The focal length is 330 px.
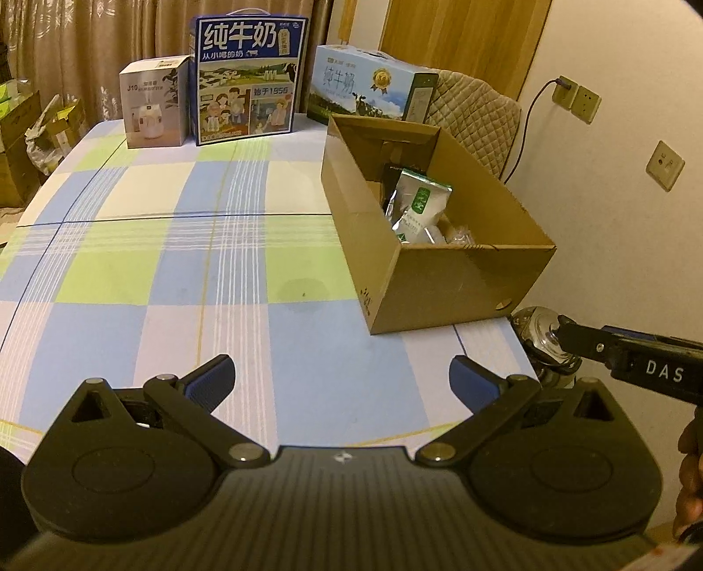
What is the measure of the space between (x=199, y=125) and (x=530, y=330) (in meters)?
0.839

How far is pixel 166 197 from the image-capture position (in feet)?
1.589

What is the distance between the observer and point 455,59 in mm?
750

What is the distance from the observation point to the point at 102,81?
1.122 metres

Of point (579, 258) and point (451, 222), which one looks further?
point (579, 258)

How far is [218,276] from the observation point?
394 millimetres

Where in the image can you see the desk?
(176, 272)

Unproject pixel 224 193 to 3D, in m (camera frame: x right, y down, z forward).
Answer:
(-0.198, -0.142, 0.514)

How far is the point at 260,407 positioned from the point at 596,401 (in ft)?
0.932

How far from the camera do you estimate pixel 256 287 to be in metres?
0.392

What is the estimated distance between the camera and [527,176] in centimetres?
90.3

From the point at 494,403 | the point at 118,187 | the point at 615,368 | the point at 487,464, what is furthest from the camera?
the point at 118,187

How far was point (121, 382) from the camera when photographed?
270 millimetres

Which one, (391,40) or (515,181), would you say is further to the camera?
(515,181)

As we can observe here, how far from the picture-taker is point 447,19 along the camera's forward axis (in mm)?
654

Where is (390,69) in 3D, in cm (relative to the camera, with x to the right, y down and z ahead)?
(10.0, -44.3, 59.1)

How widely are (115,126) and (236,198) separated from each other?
1.735 ft

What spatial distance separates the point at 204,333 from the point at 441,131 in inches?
20.39
